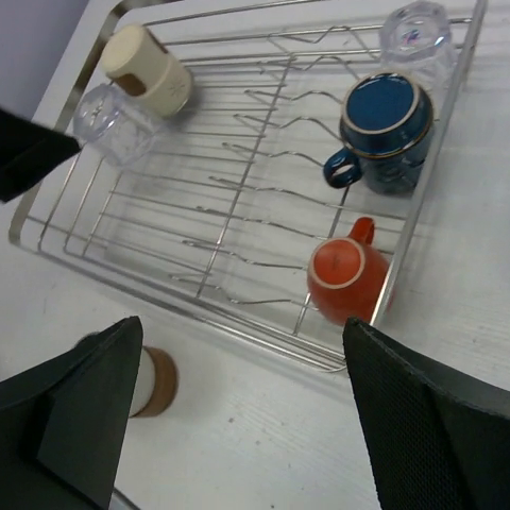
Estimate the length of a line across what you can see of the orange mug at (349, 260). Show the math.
Real span ≈ 8.3 cm
Edges: (329, 320), (365, 217)
Span in pixels = √((365 − 329)² + (320 − 217)²) = 109 px
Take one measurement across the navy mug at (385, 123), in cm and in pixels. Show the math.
Real span ≈ 8.5 cm
Edges: (368, 185), (400, 75)
Span in pixels = √((400 − 368)² + (185 − 75)²) = 115 px
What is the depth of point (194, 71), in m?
0.546
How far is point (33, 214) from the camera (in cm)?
63.5
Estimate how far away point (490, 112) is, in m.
0.342
